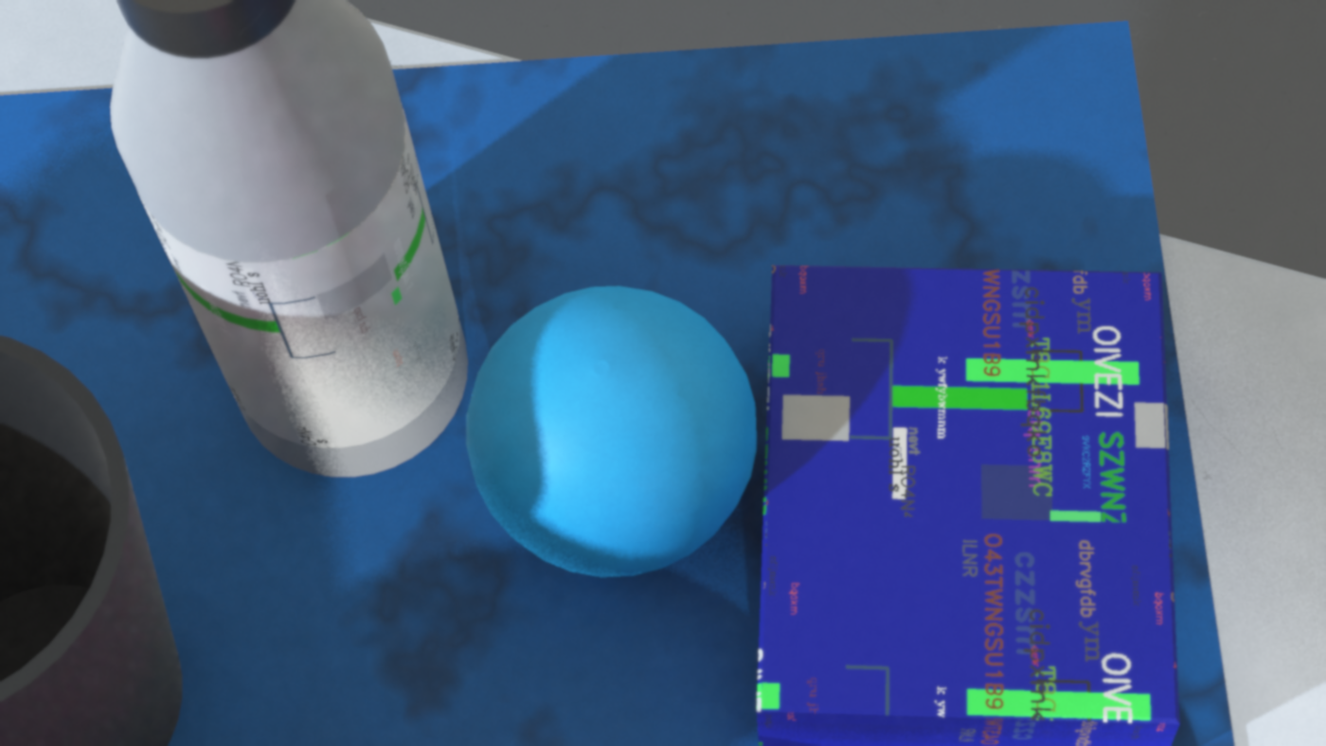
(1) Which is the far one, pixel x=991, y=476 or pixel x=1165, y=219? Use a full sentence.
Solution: As for pixel x=991, y=476 and pixel x=1165, y=219, the farther away is pixel x=1165, y=219.
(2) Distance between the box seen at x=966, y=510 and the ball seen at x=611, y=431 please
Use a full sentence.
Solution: The 3D distance between the box seen at x=966, y=510 and the ball seen at x=611, y=431 comes to 72 millimetres.
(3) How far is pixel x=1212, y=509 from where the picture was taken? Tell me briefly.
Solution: The camera is separated from pixel x=1212, y=509 by 525 millimetres.
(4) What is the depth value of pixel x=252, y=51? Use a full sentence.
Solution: Seen from the camera, pixel x=252, y=51 lies at a depth of 416 millimetres.
